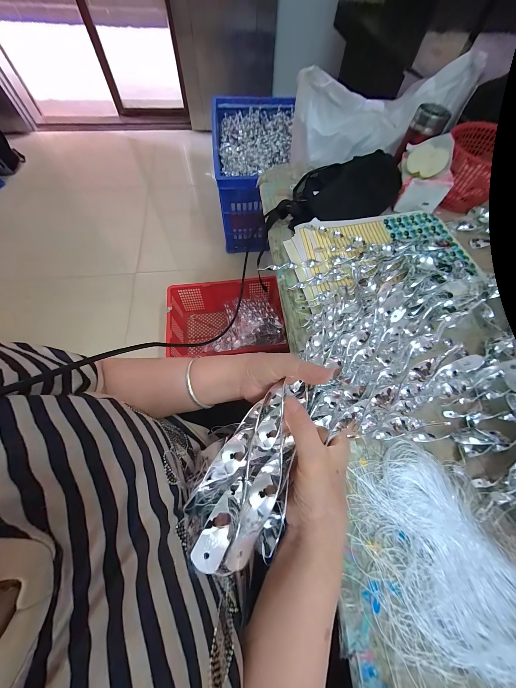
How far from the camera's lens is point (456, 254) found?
509 millimetres

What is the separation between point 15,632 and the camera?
0.334 feet

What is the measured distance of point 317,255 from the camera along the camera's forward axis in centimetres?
50.5

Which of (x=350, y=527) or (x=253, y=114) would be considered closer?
(x=350, y=527)

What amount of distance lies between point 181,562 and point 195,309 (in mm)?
1086

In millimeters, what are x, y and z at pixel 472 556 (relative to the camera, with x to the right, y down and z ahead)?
(264, 261, 286)

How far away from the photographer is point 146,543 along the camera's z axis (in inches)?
6.23

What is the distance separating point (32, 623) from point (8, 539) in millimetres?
39

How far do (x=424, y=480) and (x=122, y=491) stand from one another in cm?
37.1

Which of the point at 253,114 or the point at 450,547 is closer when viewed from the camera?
the point at 450,547

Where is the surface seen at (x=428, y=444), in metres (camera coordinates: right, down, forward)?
(0.255, 0.150, 0.348)

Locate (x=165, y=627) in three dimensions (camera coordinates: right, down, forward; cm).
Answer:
(-5.6, 17.0, 14.0)

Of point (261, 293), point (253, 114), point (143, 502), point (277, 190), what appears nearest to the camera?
point (143, 502)

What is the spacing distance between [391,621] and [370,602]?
25 mm

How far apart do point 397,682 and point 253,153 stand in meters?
1.633

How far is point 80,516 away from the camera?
14.6cm

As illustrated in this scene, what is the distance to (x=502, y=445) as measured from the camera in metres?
0.331

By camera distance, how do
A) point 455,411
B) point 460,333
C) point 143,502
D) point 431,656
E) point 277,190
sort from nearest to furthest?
1. point 143,502
2. point 431,656
3. point 455,411
4. point 460,333
5. point 277,190

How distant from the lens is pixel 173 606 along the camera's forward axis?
0.488 feet

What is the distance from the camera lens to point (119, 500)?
0.530ft

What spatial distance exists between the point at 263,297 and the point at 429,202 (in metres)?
0.675

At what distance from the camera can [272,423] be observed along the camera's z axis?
22.5cm

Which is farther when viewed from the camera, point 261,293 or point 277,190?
point 261,293
